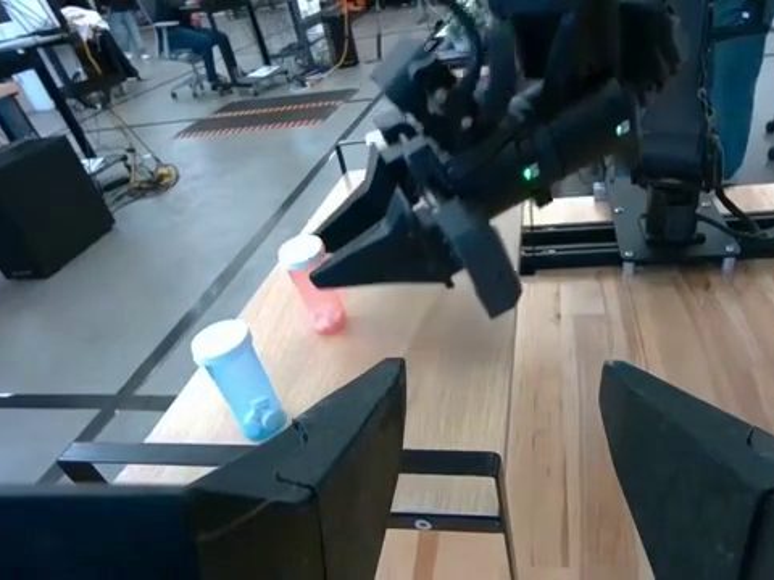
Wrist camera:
Q1. Would cropping away the left half of the photo leave the white cap at pixel (224, 335) in it?
A1. no

Q2. In the picture, is moving to the white cap at pixel (224, 335) from the centre a move towards or away from the left edge?
A2. towards

Q3. Which sideways error, left or right from the camera's view, does the gripper have when the pink bottle at pixel (303, 255) is the reference?
A3. right

